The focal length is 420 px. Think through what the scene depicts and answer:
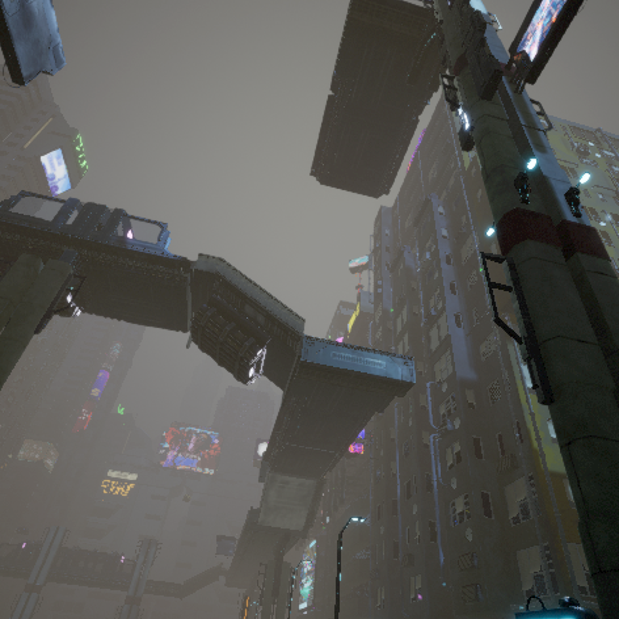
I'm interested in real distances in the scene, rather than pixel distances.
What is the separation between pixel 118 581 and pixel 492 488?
64078mm

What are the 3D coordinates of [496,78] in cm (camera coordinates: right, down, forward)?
(536, -655, 1276)

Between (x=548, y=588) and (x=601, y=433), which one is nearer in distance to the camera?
(x=601, y=433)

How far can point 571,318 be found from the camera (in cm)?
750

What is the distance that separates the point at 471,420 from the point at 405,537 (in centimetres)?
966

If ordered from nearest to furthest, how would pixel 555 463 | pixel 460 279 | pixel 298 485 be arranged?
pixel 555 463, pixel 460 279, pixel 298 485

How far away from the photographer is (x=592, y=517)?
5.41 m

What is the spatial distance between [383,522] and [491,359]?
15.4 meters

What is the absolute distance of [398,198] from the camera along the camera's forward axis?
174 feet

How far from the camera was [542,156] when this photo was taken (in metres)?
11.7

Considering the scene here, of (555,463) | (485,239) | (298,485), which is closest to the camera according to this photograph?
(555,463)

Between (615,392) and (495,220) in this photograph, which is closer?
(615,392)

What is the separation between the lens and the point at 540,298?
7.80m

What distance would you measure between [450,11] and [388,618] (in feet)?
109

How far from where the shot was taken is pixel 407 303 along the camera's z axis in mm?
36590

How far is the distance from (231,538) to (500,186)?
198 feet

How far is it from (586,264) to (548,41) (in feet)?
25.7

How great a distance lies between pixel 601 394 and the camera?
21.4ft

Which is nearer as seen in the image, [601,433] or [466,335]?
[601,433]

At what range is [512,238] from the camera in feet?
29.9

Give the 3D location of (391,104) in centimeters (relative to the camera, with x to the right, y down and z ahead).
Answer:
(494, -1218, 2668)

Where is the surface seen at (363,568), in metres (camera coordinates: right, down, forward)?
(4.90, 23.45, 35.62)

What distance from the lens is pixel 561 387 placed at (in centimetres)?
664
